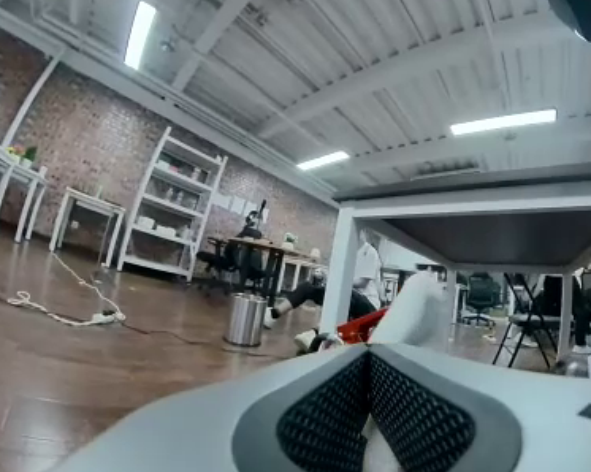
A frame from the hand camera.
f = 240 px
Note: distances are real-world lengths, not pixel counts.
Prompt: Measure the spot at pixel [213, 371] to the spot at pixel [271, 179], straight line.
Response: It's about 4.41 meters.

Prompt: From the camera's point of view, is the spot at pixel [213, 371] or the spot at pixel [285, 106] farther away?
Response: My answer is the spot at pixel [285, 106].

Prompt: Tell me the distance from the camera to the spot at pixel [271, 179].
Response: The spot at pixel [271, 179] sits about 5.07 meters away.

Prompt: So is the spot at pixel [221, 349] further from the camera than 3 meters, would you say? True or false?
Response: False.

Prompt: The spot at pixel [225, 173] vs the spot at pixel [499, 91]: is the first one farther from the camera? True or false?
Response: True.

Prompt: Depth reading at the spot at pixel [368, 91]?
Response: Around 2.48 meters.

